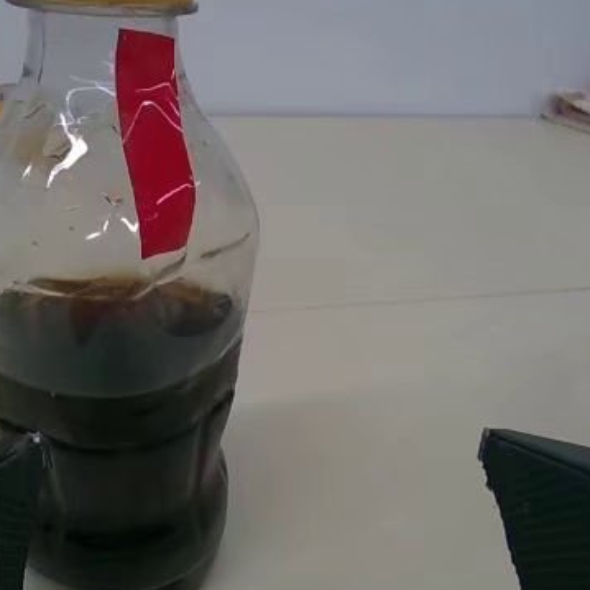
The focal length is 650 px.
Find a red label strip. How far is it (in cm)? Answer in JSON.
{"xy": [145, 56], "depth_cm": 11.8}
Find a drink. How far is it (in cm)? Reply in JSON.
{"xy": [106, 365], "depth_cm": 13.3}
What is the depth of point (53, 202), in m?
0.122
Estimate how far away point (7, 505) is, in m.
0.086
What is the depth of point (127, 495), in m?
0.155
